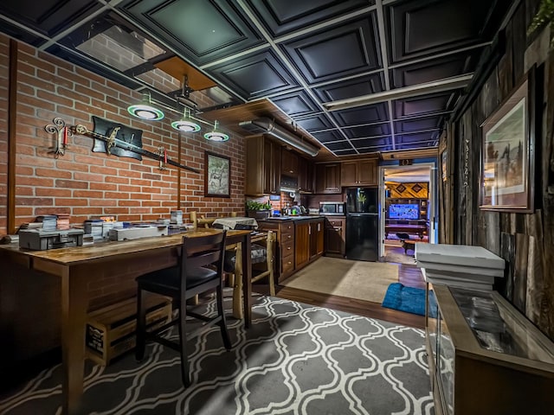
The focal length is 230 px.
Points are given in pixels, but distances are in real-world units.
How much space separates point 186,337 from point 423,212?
9.79 m

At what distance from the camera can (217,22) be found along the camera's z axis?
4.69ft

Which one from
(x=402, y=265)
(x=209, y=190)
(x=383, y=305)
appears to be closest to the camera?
(x=383, y=305)

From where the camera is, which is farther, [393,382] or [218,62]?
[218,62]

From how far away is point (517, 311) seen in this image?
3.59 ft

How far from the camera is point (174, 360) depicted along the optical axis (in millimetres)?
1669

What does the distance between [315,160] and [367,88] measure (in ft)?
11.2

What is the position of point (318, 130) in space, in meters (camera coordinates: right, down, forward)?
(0.62, -1.15, 3.45)

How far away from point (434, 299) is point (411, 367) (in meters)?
0.59

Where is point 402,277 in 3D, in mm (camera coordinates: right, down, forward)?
(2087, 1155, 3840)

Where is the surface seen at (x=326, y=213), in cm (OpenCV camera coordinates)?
(120, 14, 557)

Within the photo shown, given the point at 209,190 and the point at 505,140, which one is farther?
the point at 209,190

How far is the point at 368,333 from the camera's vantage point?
2062mm

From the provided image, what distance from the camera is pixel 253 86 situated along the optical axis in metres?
2.19

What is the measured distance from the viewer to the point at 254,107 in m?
2.63

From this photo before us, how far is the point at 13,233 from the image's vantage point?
5.11ft

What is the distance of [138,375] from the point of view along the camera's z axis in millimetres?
1519

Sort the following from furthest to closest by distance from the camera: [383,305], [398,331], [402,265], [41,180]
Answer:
[402,265] → [383,305] → [398,331] → [41,180]

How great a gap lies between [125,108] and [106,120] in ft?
0.77

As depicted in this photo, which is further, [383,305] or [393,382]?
[383,305]

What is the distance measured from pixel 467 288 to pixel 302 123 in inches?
99.0

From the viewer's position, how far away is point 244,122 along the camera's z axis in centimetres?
300

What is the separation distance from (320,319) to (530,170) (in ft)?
6.32
